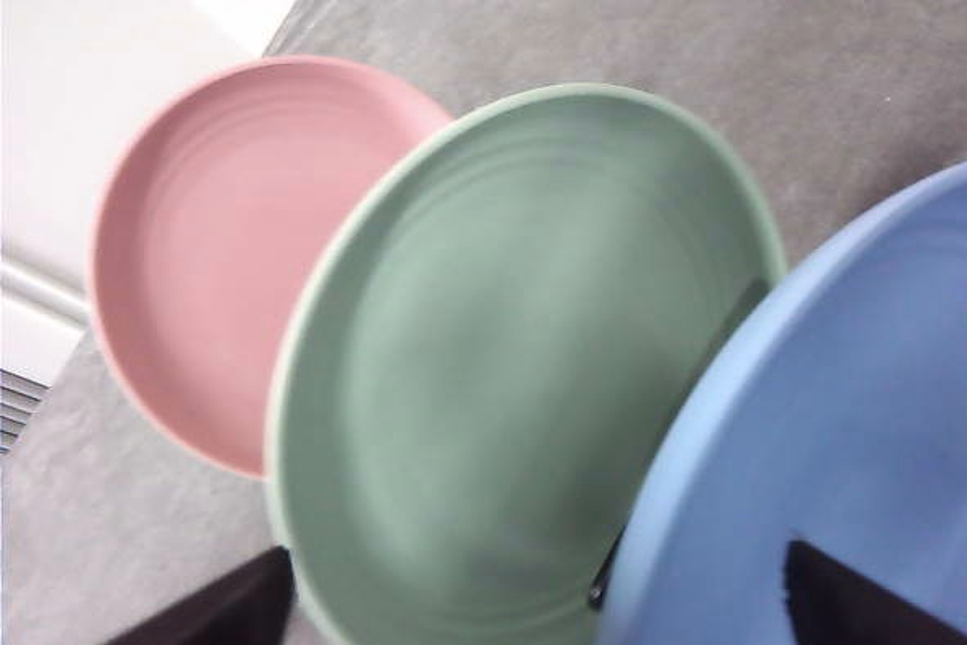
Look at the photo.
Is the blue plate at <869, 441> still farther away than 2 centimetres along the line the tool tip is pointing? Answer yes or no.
Yes
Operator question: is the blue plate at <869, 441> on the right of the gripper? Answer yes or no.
Yes
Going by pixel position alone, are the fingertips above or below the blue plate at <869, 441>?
Below
